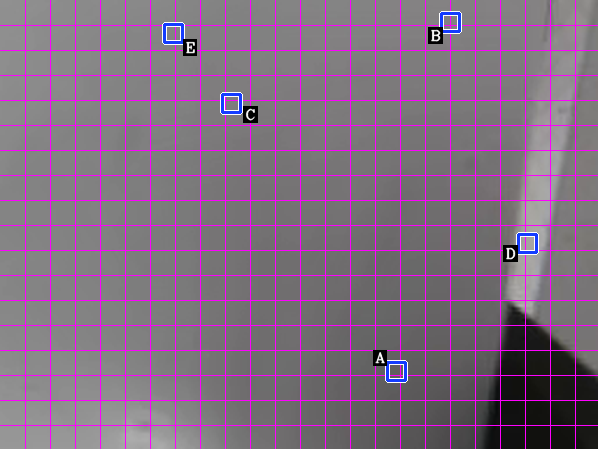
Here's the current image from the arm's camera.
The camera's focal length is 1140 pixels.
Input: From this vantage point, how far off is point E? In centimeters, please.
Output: It's 9.3 centimeters away.
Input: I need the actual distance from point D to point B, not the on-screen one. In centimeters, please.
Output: 5.6 centimeters
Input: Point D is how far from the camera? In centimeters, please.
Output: Maybe 14.5 centimeters.
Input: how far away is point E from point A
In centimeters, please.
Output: 3.6 centimeters
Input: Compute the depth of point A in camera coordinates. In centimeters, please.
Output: I'd say 10.5 centimeters.
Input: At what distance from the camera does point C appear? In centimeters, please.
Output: Maybe 9.6 centimeters.
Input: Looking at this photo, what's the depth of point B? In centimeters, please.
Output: The camera is 9.4 centimeters from point B.
